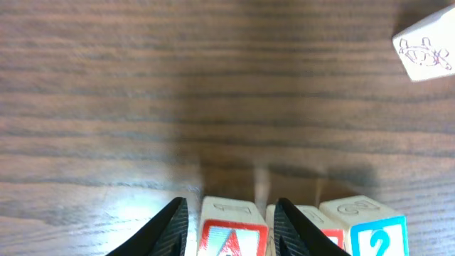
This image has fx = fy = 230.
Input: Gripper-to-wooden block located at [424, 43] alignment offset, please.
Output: 106 millimeters right / 59 millimeters up
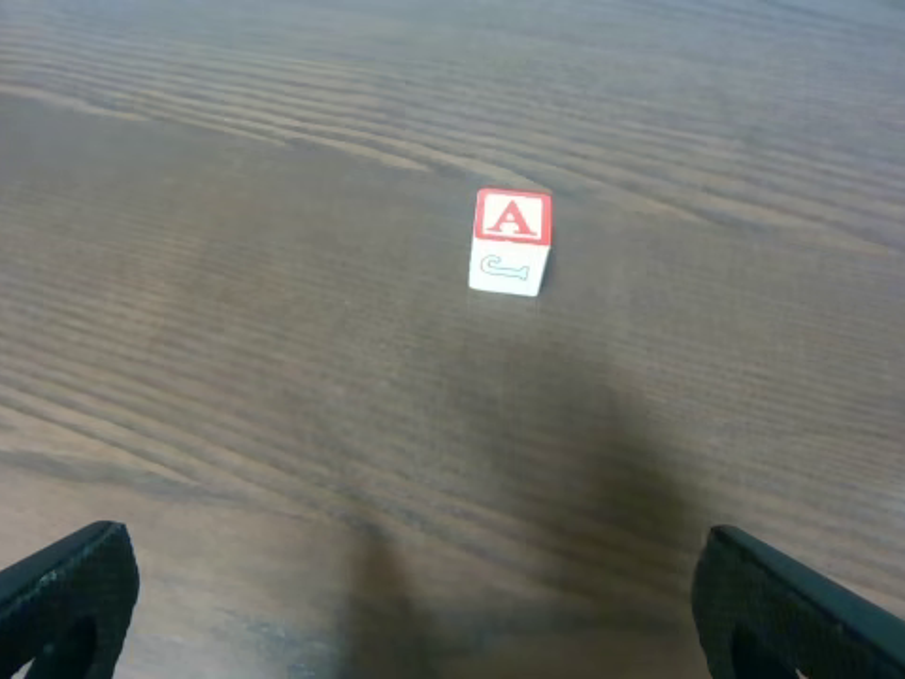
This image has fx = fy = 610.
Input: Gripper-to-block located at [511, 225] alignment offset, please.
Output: 40 millimeters right / 7 millimeters up
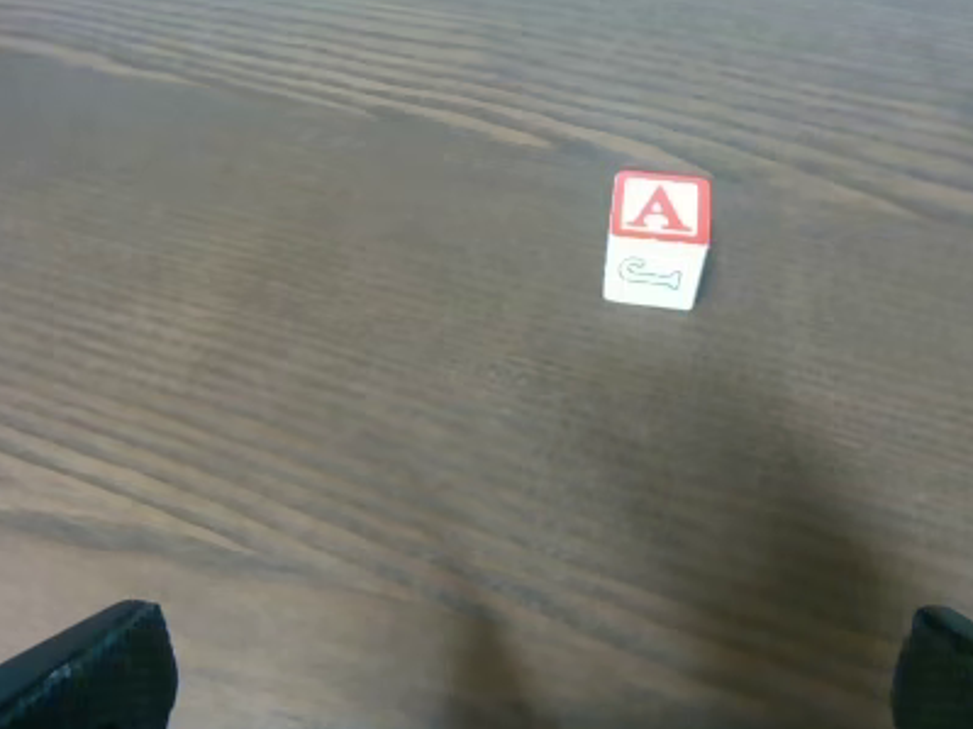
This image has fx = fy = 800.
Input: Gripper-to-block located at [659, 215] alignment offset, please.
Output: 40 millimeters right / 8 millimeters up
